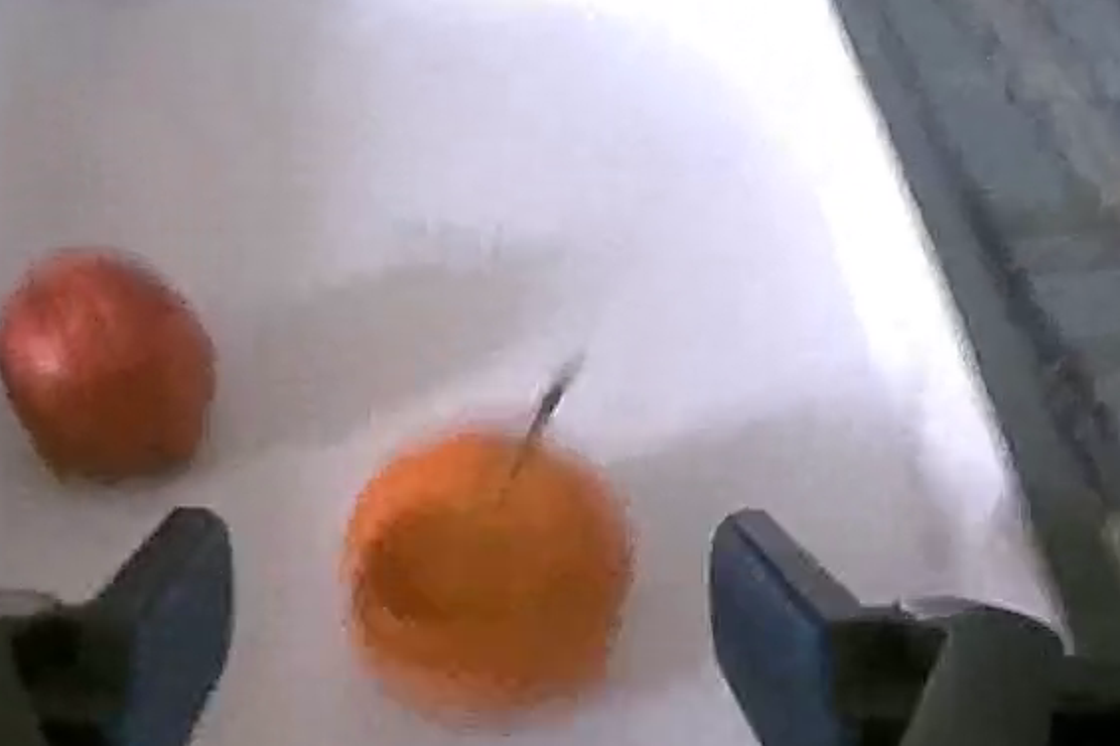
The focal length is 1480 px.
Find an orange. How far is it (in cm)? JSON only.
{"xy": [489, 574], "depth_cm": 17.7}
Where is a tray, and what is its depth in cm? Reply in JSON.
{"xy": [926, 237], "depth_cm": 22.4}
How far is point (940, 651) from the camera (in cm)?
8.8
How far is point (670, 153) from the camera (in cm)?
28.5
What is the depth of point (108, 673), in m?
0.092
